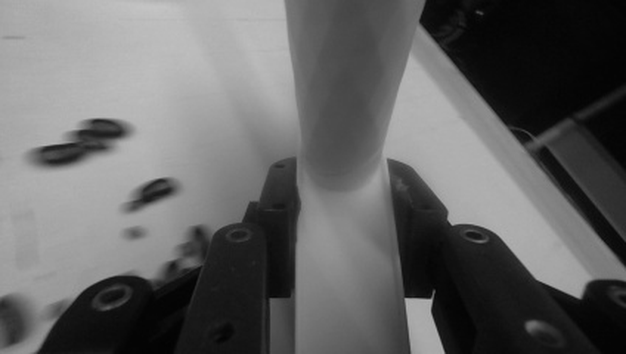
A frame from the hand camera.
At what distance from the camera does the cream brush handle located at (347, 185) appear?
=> Looks like 9.4 centimeters.
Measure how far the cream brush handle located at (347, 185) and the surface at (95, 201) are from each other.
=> I get 10.0 centimeters.
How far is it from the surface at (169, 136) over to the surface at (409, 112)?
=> 17.3 centimeters
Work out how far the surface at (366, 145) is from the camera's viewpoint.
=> It's roughly 8.9 centimeters from the lens.
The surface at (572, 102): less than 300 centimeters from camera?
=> yes
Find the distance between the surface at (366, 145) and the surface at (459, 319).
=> It comes to 4.7 centimeters.
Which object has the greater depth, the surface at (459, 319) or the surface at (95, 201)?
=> The more distant is the surface at (95, 201).
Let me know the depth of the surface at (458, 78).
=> I'd say 34.6 centimeters.
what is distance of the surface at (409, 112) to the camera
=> Approximately 24.5 centimeters.
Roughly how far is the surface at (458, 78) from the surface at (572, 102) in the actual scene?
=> Just about 129.2 centimeters.
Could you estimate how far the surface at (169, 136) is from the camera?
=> Depth: 15.2 centimeters.
